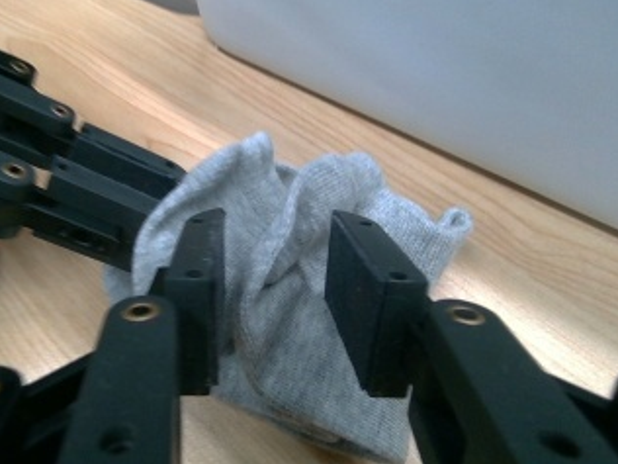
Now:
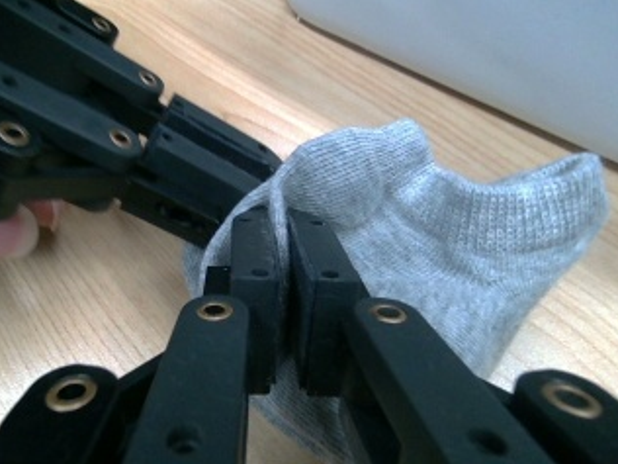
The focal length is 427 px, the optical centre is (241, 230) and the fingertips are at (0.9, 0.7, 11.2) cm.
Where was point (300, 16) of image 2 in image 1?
[218, 45]
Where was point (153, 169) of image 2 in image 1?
[51, 196]
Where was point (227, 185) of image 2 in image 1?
[122, 205]
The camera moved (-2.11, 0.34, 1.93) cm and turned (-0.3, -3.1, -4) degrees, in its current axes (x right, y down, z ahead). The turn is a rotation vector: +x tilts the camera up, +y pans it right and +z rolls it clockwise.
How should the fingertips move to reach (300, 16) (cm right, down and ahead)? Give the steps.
Match in image 1: (218, 45)
Lens distortion: small
With the camera's turn undone = (218, 45) rotated by (0.3, 3.1, 4) degrees = (254, 42)
Shift in x = 254 − 300 = -46 px
Pixels from centre = 254 − 241 = 13 px
Depth = (focal length × move right − pixels from centre × move ahead) / shift = (427 × (-2.11) − 13 × 1.93) / (-46) = (-900.97 − 25.09) / (-46) = -926.06 / (-46) = 20.1 cm
Right of the camera = (x − centre x) × depth / focal length = (300 − 241) × 20.1 / 427 = 2.8 cm
Down from the camera = (y − centre y) × depth / focal length = (16 − 230) × 20.1 / 427 = -10.1 cm
Offset = (right, down, depth) − fingertips = (2.8, -10.1, 20.1) − (0.9, 0.7, 11.2) = (1.9, -10.8, 8.9) cm
Is that point where the fingertips would close? no
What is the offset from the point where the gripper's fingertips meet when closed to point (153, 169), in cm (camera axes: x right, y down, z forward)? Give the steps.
Match in image 1: (51, 196)
Lens distortion: small
With the camera's turn undone = (51, 196) rotated by (0.3, 3.1, 4) degrees = (81, 182)
Shift in x = 81 − 153 = -72 px
Pixels from centre = 81 − 241 = -160 px
Depth = (focal length × move right − pixels from centre × move ahead) / shift = (427 × (-2.11) − (-160) × 1.93) / (-72) = (-900.97 − (-308.8)) / (-72) = -592.17 / (-72) = 8.2 cm
Right of the camera = (x − centre x) × depth / focal length = (153 − 241) × 8.2 / 427 = -1.7 cm
Down from the camera = (y − centre y) × depth / focal length = (169 − 230) × 8.2 / 427 = -1.2 cm
Offset = (right, down, depth) − fingertips = (-1.7, -1.2, 8.2) − (0.9, 0.7, 11.2) = (-2.6, -1.9, -3.0) cm
Is that point where the fingertips would close? no
